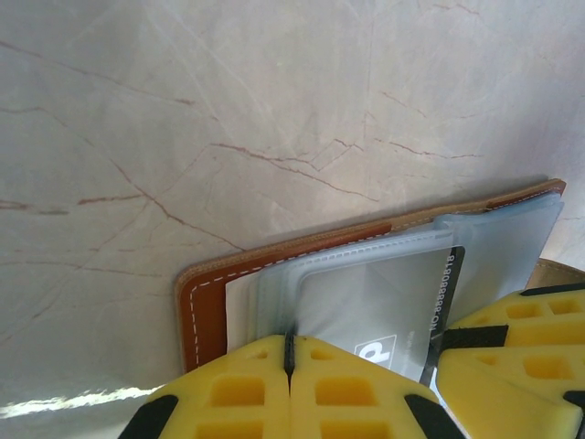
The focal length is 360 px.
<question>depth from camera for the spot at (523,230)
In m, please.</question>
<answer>0.12 m</answer>
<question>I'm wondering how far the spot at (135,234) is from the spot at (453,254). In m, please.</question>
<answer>0.09 m</answer>
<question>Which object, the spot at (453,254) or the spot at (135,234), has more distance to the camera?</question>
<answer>The spot at (453,254)</answer>
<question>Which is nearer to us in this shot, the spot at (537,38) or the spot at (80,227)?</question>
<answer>The spot at (80,227)</answer>
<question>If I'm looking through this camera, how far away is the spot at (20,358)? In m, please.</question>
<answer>0.06 m</answer>
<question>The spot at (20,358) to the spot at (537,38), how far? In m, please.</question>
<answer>0.15 m</answer>
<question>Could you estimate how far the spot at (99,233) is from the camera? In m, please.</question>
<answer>0.06 m</answer>
